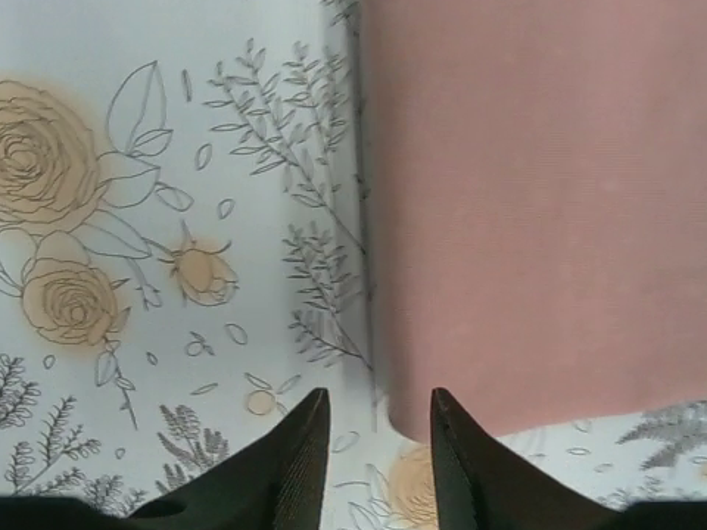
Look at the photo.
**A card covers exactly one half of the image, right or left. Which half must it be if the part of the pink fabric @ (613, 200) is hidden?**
Right.

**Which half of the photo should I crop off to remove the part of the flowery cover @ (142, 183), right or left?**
Left.

